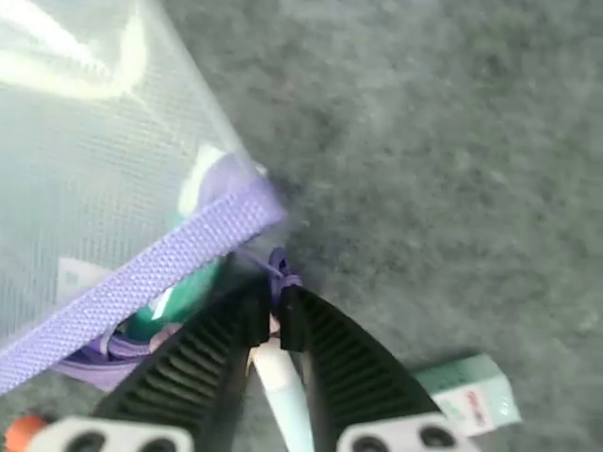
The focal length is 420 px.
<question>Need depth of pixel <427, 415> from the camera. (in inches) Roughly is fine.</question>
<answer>Somewhere near 3 inches.</answer>
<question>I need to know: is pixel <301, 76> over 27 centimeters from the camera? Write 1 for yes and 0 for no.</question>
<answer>0</answer>
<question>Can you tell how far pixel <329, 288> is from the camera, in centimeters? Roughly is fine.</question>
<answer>13 centimeters or so.</answer>
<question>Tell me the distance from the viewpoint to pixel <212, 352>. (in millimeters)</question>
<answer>Its depth is about 98 millimeters.</answer>
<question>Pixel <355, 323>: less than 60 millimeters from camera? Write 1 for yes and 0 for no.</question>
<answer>0</answer>
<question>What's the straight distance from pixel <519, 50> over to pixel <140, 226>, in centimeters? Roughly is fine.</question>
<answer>Straight line: 12 centimeters.</answer>
